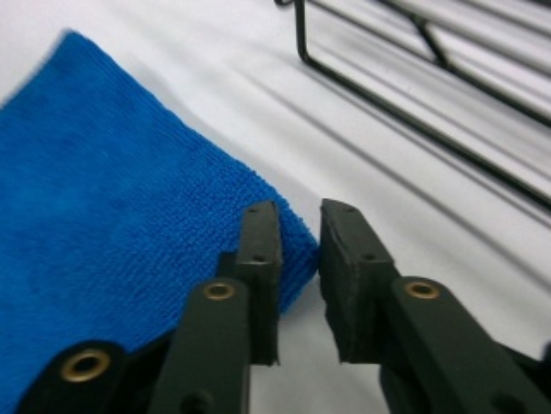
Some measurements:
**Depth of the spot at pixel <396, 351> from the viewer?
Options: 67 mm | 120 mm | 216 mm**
67 mm

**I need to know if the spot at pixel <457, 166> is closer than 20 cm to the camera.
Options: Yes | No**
Yes

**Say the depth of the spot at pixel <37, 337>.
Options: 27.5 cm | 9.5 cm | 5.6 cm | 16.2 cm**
9.5 cm

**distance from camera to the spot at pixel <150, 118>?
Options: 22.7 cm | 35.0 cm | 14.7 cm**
14.7 cm

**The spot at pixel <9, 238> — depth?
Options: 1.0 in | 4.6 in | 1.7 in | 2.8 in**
4.6 in

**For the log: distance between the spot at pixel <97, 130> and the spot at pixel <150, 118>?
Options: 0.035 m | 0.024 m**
0.024 m

